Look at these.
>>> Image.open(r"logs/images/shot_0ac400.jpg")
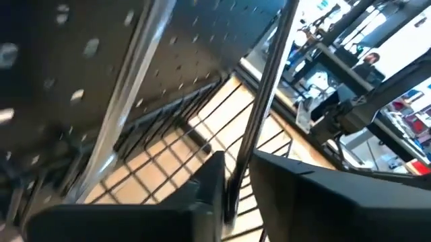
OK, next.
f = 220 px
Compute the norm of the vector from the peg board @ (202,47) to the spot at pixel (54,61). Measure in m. Approximately 0.109 m.
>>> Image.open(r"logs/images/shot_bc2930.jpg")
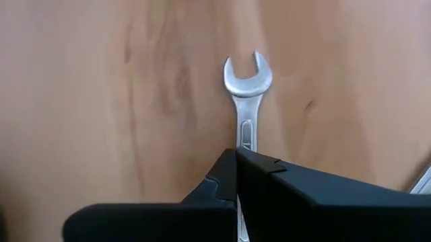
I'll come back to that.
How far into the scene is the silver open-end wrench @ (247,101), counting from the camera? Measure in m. Approximately 0.119 m.
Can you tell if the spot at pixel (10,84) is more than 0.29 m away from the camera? No.
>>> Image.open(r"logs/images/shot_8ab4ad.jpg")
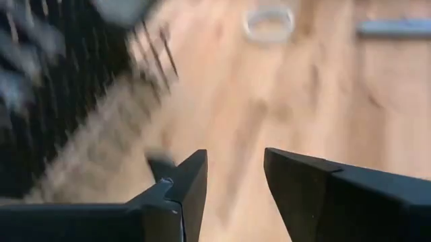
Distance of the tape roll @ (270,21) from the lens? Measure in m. Approximately 0.454 m.
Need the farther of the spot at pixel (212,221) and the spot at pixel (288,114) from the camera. The spot at pixel (288,114).
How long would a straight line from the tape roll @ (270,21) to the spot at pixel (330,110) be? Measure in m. Approximately 0.237 m.
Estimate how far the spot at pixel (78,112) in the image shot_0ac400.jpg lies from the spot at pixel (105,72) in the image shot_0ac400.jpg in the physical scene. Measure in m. Approximately 0.025 m.
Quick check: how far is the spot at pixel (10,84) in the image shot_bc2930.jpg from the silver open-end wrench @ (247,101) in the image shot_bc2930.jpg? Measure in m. Approximately 0.130 m.
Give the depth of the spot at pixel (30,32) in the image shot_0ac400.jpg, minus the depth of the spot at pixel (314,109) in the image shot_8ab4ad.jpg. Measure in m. -0.274 m.
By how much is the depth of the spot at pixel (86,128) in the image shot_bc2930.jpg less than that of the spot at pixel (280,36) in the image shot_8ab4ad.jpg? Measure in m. 0.308 m.
